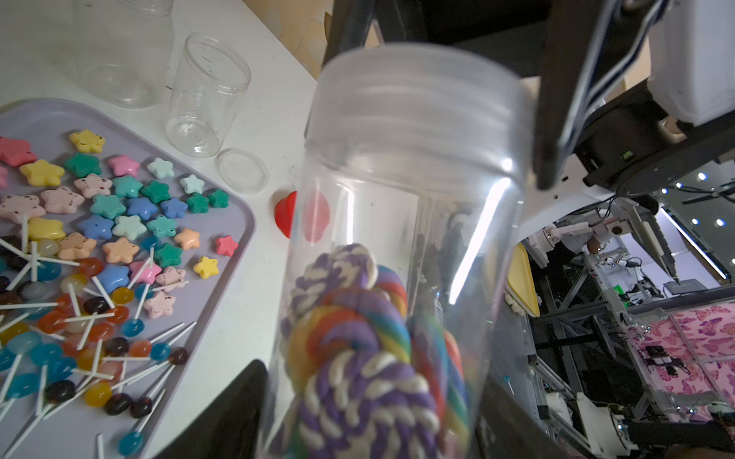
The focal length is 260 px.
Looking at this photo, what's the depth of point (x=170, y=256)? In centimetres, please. 25.2
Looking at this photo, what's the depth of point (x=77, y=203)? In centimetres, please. 22.8
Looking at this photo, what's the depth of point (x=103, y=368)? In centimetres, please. 20.0
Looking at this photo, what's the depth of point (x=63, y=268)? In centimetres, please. 20.7
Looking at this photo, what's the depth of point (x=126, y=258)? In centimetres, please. 23.1
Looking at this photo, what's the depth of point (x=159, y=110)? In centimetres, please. 32.5
